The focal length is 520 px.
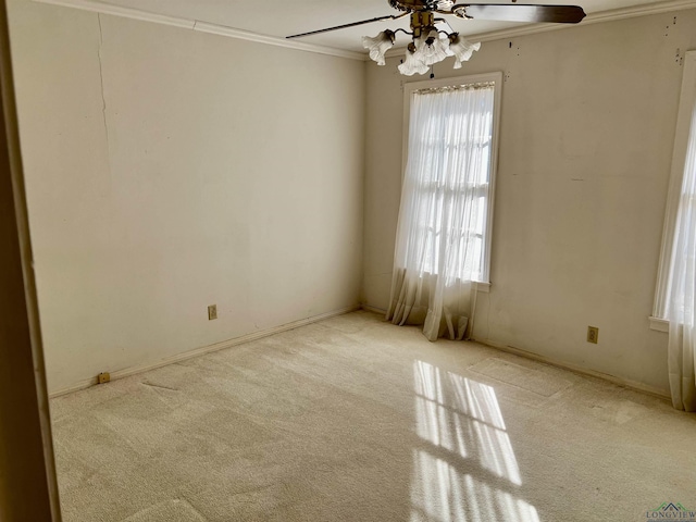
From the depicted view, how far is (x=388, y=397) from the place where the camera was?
3.47m

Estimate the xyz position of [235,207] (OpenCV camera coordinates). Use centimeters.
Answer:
(-92, -44, 422)

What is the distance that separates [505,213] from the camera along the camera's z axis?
13.6ft

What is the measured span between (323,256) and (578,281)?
7.51 feet

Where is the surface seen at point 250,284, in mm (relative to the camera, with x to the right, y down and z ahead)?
(-838, 201, 4441)

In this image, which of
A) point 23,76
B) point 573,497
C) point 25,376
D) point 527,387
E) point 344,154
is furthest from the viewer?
point 344,154

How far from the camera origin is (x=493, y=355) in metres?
4.22

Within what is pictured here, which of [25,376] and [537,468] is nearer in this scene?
[25,376]

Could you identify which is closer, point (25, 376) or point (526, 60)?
point (25, 376)

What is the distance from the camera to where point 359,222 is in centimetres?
528

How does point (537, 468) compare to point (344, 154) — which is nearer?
point (537, 468)

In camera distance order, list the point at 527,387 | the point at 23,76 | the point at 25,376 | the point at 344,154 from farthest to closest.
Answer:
the point at 344,154, the point at 527,387, the point at 23,76, the point at 25,376

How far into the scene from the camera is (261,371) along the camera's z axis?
3.86 m

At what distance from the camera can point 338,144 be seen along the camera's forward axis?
493 centimetres

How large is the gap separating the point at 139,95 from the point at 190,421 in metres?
2.21

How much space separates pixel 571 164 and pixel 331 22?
2002 millimetres

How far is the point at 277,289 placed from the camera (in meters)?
4.67

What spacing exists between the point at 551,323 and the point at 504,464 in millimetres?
1615

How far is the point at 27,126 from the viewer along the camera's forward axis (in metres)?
3.08

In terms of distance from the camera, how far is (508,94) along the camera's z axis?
400 centimetres

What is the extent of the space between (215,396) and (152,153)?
1761 millimetres

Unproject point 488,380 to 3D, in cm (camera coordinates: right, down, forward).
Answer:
(103, 87, 376)

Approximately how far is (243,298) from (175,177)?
1.17 metres
